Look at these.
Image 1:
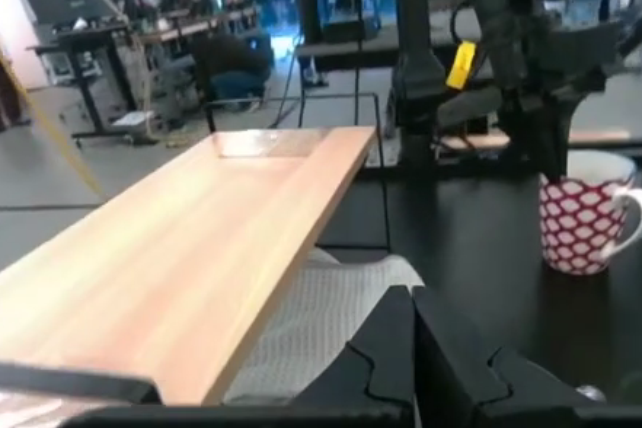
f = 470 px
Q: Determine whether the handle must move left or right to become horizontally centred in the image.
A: left
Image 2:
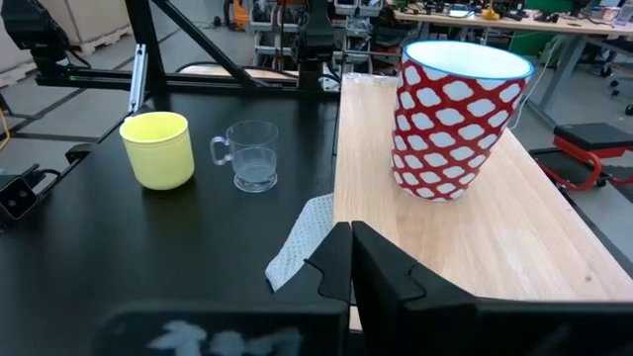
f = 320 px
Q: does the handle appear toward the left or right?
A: left
